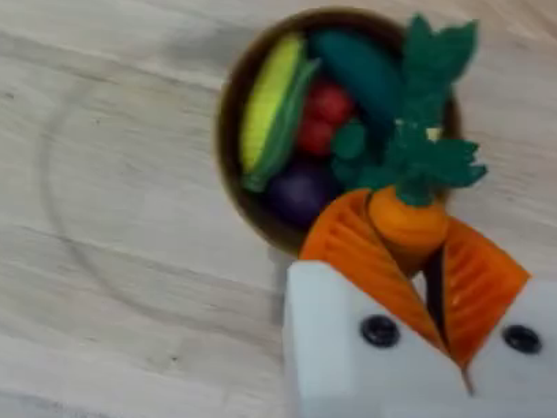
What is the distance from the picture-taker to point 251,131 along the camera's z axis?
305 mm

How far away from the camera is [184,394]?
0.388 meters

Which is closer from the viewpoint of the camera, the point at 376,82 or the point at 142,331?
the point at 376,82

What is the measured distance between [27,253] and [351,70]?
278 millimetres

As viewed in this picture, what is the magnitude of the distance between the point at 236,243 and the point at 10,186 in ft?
0.595

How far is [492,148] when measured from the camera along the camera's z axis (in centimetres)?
38.2

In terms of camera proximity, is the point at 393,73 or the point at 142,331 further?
the point at 142,331

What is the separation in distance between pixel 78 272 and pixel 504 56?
0.365m

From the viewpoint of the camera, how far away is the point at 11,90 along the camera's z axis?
0.384 metres

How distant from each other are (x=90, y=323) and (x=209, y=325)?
0.306ft

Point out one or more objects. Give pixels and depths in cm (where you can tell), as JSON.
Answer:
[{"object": "yellow corn cob", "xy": [269, 101], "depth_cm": 30.2}, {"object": "carrot", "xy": [410, 220]}, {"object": "bucket", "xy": [247, 200], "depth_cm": 31.8}]

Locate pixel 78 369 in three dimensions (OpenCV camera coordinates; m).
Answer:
(-0.158, 0.127, 0.387)

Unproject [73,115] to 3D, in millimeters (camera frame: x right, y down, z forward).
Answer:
(-159, -72, 385)

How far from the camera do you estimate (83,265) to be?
0.384 metres

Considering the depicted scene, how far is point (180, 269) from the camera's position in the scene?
38.5 centimetres

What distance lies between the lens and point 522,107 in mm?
381

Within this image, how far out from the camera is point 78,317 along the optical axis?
15.17 inches
